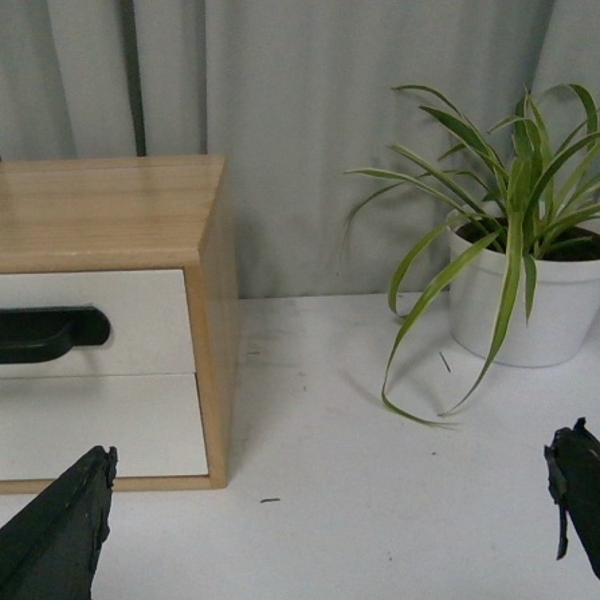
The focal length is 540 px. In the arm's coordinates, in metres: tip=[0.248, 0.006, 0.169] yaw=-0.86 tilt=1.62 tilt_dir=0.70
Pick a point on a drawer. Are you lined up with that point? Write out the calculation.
Drawer: pixel (137, 342)
Going straight down, the gripper lands: below the image
Offset right in the image: about -0.095 m
Offset up in the image: about 0.228 m
Image right, in the arm's axes = (cos(yaw), sin(yaw)) = (cos(-0.86), sin(-0.86)) = (0.652, -0.758)
Image up, in the arm's axes = (-sin(yaw), cos(yaw)) = (0.758, 0.652)
Move = offset right * image right + offset up * image up = -0.095 * (0.652, -0.758) + 0.228 * (0.758, 0.652) = (0.111, 0.221) m
Goal = tip + move = (0.248, 0.006) + (0.111, 0.221) = (0.359, 0.227) m
Distance to move = sqrt(0.111^2 + 0.221^2) = 0.247 m
Lined up (within 0.02 m)? 0.247 >= 0.02, so no
